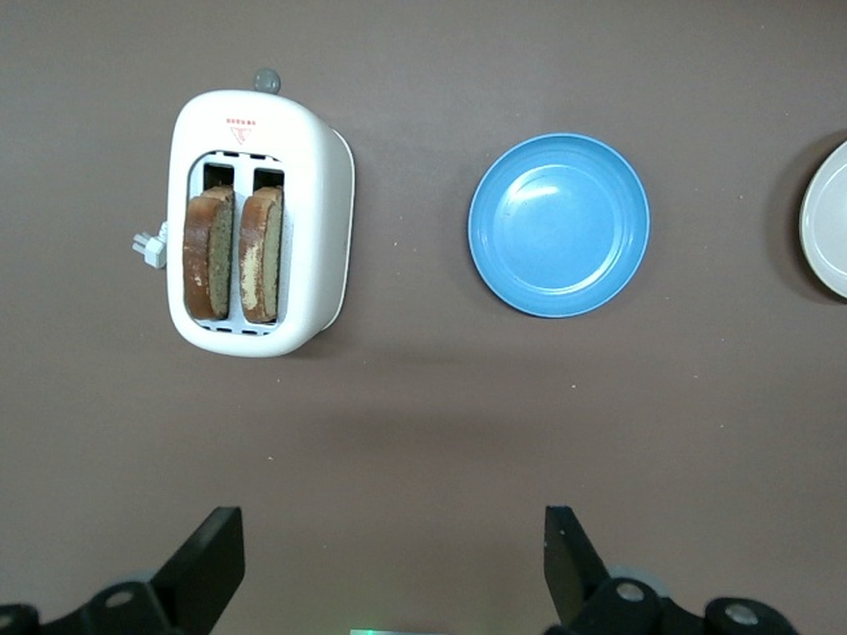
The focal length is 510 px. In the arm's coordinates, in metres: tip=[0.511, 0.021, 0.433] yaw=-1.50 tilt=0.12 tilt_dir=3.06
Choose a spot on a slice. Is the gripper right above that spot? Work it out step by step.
Slice: pixel (207, 238)
Spot straight below the gripper: (425, 300)
Offset right in the image: about -0.156 m
Offset up in the image: about 0.082 m
Image right, in the arm's axes = (cos(yaw), sin(yaw)) = (cos(-1.50), sin(-1.50)) = (0.071, -0.997)
Image up, in the arm's axes = (-sin(yaw), cos(yaw)) = (0.997, 0.071)
Move = offset right * image right + offset up * image up = -0.156 * (0.071, -0.997) + 0.082 * (0.997, 0.071) = (0.071, 0.161) m
Target = tip + move = (0.511, 0.021) + (0.071, 0.161) = (0.582, 0.182) m
Distance to move = sqrt(0.071^2 + 0.161^2) = 0.176 m
Lined up (within 0.02 m)? 0.176 >= 0.02, so no
